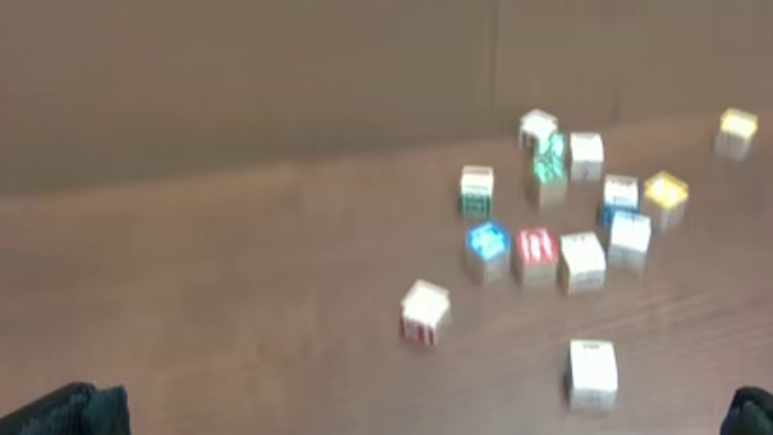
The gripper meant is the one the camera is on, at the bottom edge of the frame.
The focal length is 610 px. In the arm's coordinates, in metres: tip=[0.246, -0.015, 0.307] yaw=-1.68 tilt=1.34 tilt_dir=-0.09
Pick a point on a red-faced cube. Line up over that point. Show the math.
Red-faced cube: at (537, 257)
Going straight down, the gripper lands: below the image
Offset right in the image ≈ 0.101 m
Offset up in the image ≈ 0.320 m
Image right, in the arm's axes = (cos(yaw), sin(yaw)) = (cos(-1.68), sin(-1.68)) = (-0.109, -0.994)
Image up, in the arm's axes = (-sin(yaw), cos(yaw)) = (0.994, -0.109)
Move = offset right · image right + offset up · image up = 0.101 · (-0.109, -0.994) + 0.320 · (0.994, -0.109) = (0.307, -0.135) m
Goal = tip + move = (0.246, -0.015) + (0.307, -0.135) = (0.553, -0.150) m
Distance to move = √(0.307² + (-0.135)²) = 0.335 m
Lined up before the move (within 0.02 m)? 0.335 ≥ 0.02, so no
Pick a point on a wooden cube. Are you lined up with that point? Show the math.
Wooden cube: at (424, 304)
Going straight down, the gripper lands: below the image
Offset right in the image ≈ 0.003 m
Offset up in the image ≈ 0.271 m
Image right, in the arm's axes = (cos(yaw), sin(yaw)) = (cos(-1.68), sin(-1.68)) = (-0.109, -0.994)
Image up, in the arm's axes = (-sin(yaw), cos(yaw)) = (0.994, -0.109)
Move = offset right · image right + offset up · image up = 0.003 · (-0.109, -0.994) + 0.271 · (0.994, -0.109) = (0.269, -0.033) m
Goal = tip + move = (0.246, -0.015) + (0.269, -0.033) = (0.515, -0.048) m
Distance to move = √(0.269² + (-0.033)²) = 0.271 m
Lined up (within 0.02 m)? 0.271 ≥ 0.02, so no
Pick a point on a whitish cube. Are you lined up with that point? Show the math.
Whitish cube: at (591, 353)
Going straight down, the gripper lands: below the image
Offset right in the image ≈ 0.124 m
Offset up in the image ≈ 0.221 m
Image right, in the arm's axes = (cos(yaw), sin(yaw)) = (cos(-1.68), sin(-1.68)) = (-0.109, -0.994)
Image up, in the arm's axes = (-sin(yaw), cos(yaw)) = (0.994, -0.109)
Move = offset right · image right + offset up · image up = 0.124 · (-0.109, -0.994) + 0.221 · (0.994, -0.109) = (0.206, -0.147) m
Goal = tip + move = (0.246, -0.015) + (0.206, -0.147) = (0.452, -0.162) m
Distance to move = √(0.206² + (-0.147)²) = 0.253 m
Lined up (within 0.02 m)? 0.253 ≥ 0.02, so no
